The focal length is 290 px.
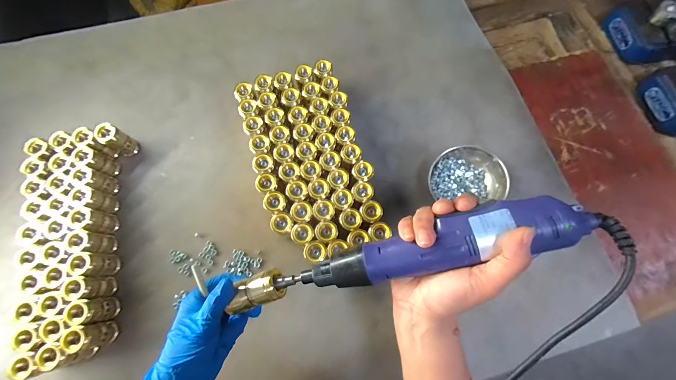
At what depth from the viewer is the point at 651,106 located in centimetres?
54.9

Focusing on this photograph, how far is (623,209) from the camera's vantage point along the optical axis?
1.590 ft

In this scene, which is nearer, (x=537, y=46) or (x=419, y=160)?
(x=419, y=160)

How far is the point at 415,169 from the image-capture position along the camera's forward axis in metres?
0.499

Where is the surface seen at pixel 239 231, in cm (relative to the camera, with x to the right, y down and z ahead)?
(-15.7, 6.6, 46.3)

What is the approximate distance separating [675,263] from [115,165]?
2.974ft

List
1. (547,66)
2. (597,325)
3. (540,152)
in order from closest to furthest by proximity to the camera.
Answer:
(597,325), (540,152), (547,66)

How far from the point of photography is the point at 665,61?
1.939 feet

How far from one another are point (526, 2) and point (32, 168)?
952mm

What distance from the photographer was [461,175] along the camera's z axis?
1.546 feet

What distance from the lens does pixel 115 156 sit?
1.582 ft

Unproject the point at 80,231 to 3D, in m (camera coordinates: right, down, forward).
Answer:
(-0.357, 0.057, 0.403)

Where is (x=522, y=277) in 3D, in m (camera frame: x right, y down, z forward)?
(0.287, 0.136, 0.453)

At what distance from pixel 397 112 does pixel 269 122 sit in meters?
0.230

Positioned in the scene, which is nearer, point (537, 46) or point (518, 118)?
point (518, 118)

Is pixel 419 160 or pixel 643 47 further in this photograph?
pixel 643 47

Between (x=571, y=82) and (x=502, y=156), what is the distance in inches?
8.83

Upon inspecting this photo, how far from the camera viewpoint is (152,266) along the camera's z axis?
436mm

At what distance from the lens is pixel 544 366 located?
3.060 ft

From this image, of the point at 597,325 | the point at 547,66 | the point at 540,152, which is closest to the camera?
the point at 597,325

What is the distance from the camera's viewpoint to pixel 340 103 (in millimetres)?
478

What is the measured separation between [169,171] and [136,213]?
8.5cm

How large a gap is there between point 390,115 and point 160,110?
40.5cm
